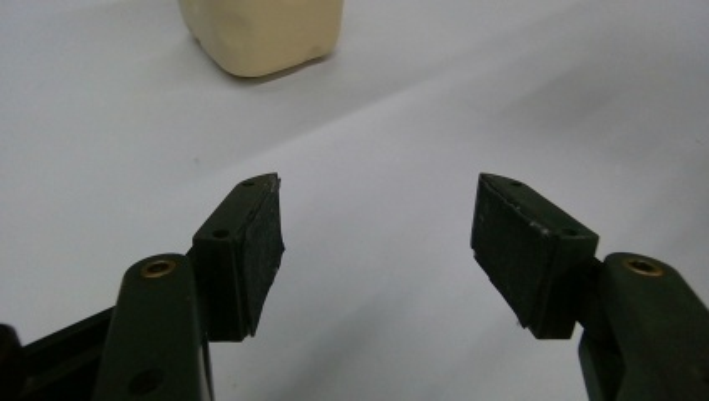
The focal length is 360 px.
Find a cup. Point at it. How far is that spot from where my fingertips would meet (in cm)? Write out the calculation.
Where the fingertips would meet: at (386, 207), depth ≈ 11.2 cm
Cup: at (263, 32), depth ≈ 19.1 cm
Forward = object depth - fingertip depth = 19.1 - 11.2 = 7.9 cm
Right of the fingertips ≈ -5.8 cm
Down from the fingertips ≈ -9.1 cm
Straight-line distance = sqrt(forward^2 + right^2 + down^2) = sqrt(7.9^2 + (-5.8)^2 + (-9.1)^2) = 13.4 cm
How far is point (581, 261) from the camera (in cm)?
7.4
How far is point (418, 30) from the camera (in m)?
0.278
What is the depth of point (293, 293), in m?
0.144
